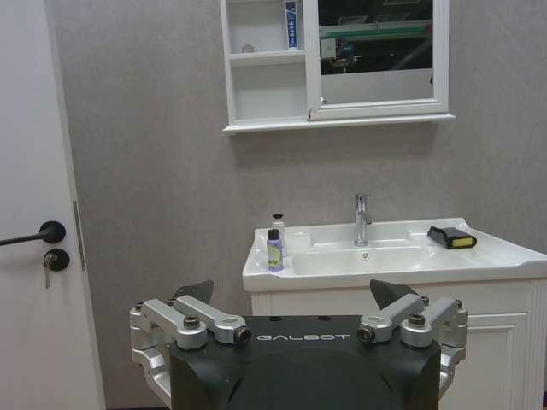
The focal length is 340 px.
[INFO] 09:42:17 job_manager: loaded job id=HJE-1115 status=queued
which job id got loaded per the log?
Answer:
HJE-1115
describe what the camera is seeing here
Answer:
A bathroom-style setup with a white sink and vanity, a mirrored wall cabinet above it, a white door on the left, and a black and silver gripper in the foreground.
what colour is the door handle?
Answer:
Black
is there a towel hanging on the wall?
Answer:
No, there's no towel hanging on the wall.
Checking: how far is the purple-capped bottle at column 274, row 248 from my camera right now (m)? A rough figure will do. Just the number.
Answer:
0.97
